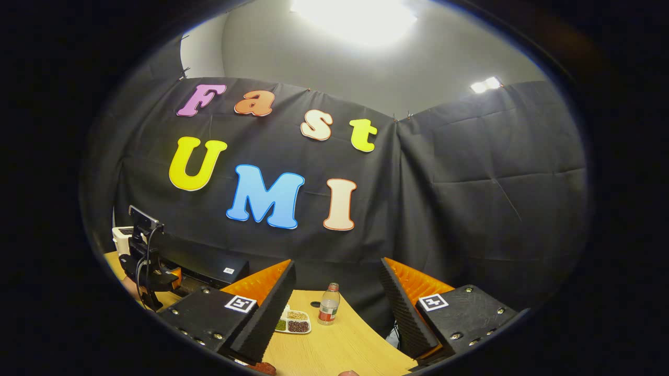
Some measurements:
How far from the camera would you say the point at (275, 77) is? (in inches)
Looks like 35.2 inches.
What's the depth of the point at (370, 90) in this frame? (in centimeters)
Roughly 117.3 centimeters.
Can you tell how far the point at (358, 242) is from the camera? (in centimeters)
84.8 centimeters.
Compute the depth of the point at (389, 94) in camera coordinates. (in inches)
The depth is 47.7 inches.
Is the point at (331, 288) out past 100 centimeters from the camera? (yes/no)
no
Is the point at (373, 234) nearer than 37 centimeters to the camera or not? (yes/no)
no
